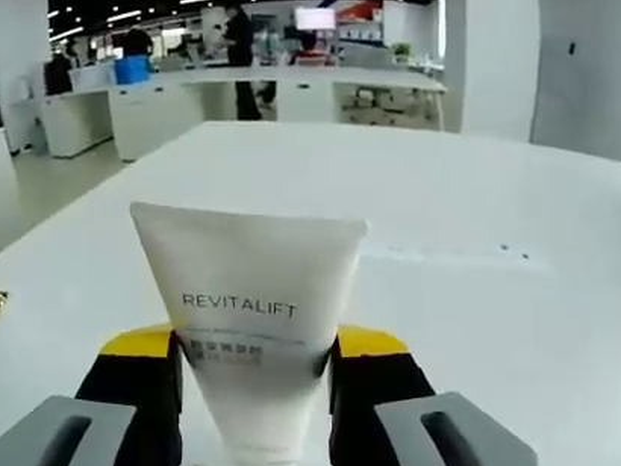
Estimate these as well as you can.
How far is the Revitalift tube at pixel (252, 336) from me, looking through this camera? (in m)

About 0.087 metres.

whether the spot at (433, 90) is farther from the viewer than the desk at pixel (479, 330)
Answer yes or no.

Yes.

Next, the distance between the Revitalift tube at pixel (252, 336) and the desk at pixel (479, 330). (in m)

About 0.262 metres.

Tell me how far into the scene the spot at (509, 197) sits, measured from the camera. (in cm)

About 50.0 centimetres.

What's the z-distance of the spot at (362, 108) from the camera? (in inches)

About 159.8 inches.

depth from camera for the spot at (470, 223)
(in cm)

About 42.7 centimetres.

